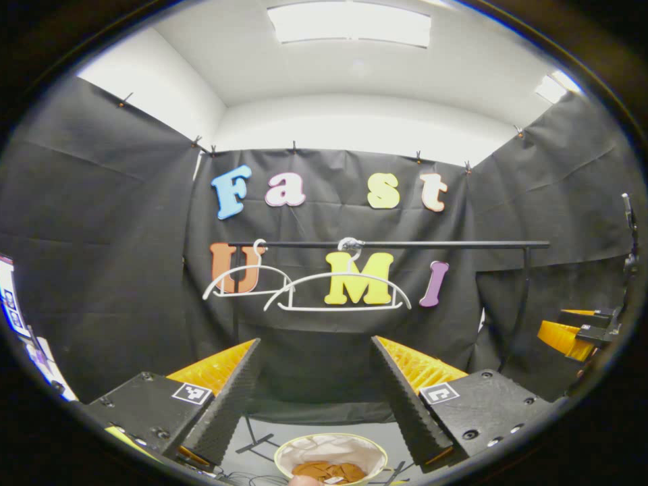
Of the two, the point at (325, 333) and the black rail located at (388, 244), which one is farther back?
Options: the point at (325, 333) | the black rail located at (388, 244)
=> the point at (325, 333)
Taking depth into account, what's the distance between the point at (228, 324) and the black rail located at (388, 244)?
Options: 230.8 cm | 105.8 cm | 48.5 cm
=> 105.8 cm
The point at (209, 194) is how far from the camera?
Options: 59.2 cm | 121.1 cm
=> 121.1 cm
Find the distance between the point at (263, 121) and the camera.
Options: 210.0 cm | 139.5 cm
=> 210.0 cm
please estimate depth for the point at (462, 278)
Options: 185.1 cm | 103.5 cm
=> 103.5 cm
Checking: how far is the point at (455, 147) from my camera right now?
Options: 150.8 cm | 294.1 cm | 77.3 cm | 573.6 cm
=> 150.8 cm
